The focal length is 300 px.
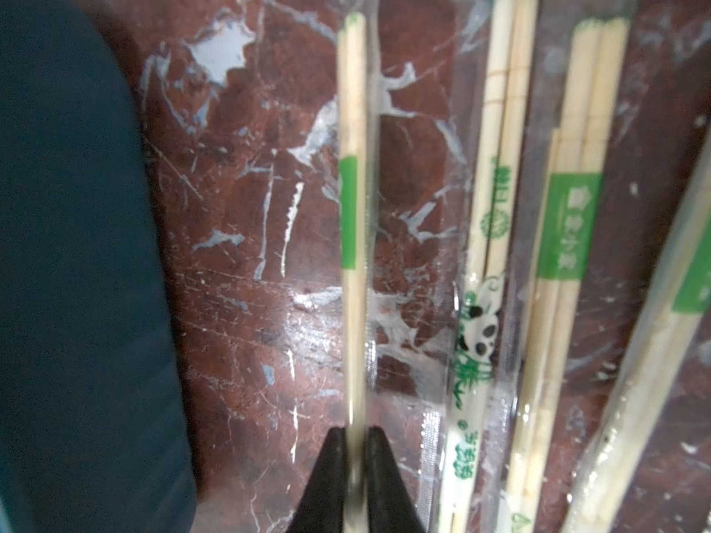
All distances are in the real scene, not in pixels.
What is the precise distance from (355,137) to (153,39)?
0.076 m

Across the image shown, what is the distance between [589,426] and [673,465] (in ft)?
0.087

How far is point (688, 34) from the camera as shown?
7.1cm

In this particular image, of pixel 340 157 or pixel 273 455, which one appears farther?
pixel 273 455

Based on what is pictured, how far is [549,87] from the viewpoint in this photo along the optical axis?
0.078 metres

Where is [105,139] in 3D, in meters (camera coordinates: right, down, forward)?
(-0.075, -0.036, 0.090)

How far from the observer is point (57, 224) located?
0.248ft

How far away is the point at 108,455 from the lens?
3.57 inches

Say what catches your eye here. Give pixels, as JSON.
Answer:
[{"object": "box", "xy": [29, 277]}]

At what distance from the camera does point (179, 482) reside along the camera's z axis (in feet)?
0.413

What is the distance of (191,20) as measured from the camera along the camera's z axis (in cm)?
9.4

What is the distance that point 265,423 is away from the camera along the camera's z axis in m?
0.128

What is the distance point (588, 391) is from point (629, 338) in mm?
20

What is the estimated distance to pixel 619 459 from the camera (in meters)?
0.093

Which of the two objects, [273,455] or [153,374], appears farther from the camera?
[273,455]

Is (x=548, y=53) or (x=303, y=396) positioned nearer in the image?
(x=548, y=53)

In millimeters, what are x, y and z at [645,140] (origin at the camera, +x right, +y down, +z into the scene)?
(75, -30, 77)

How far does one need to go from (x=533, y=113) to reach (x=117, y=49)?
13.4 cm
